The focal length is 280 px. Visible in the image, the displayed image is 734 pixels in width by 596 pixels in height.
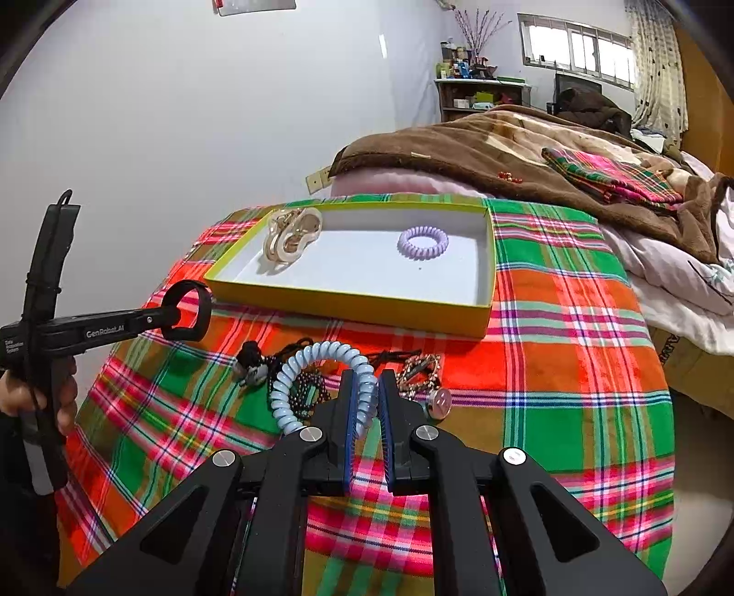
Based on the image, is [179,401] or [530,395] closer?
[530,395]

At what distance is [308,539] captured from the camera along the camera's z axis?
0.383ft

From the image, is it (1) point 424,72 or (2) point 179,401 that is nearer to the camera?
(2) point 179,401

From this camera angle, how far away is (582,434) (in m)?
0.125

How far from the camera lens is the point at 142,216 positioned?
0.687 meters

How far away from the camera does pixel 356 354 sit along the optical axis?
0.445 feet

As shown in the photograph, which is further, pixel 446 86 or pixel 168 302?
pixel 446 86

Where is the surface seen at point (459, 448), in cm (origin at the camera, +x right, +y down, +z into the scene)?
(2.7, 4.0, 7.1)

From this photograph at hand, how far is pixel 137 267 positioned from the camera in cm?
73.1

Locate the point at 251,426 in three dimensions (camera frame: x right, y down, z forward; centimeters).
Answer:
(-8.0, 8.4, 17.7)

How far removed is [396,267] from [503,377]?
146mm

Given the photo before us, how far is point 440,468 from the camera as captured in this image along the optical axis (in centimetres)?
6.4

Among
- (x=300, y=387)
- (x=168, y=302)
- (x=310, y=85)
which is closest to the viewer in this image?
(x=300, y=387)

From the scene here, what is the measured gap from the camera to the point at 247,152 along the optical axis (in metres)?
0.917

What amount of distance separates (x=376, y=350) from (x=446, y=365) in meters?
0.053

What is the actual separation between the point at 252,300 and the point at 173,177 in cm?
83.9

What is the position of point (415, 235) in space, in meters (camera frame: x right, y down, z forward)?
(0.056, -0.080, 0.299)

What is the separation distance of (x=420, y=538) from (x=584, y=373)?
153mm

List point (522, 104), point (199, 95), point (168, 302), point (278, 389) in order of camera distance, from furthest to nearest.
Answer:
point (522, 104) → point (199, 95) → point (168, 302) → point (278, 389)

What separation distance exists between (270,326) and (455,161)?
1.517ft

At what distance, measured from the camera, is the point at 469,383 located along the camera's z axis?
6.79 inches

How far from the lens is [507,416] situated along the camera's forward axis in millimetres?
150

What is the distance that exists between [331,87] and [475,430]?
148.5cm
